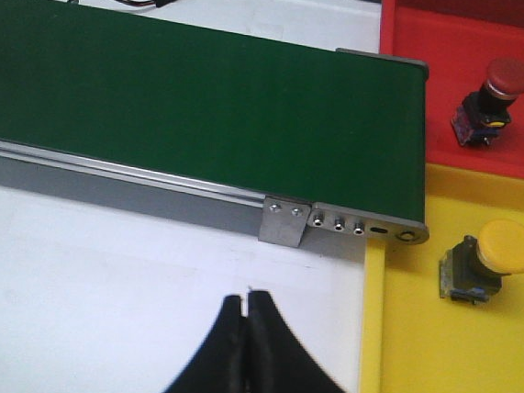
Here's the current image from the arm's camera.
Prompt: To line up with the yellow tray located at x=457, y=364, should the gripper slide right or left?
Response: Right

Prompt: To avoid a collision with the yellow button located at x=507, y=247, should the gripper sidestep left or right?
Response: Left

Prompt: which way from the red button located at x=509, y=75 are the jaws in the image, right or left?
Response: Left

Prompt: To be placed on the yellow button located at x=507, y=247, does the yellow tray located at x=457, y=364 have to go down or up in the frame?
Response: Up

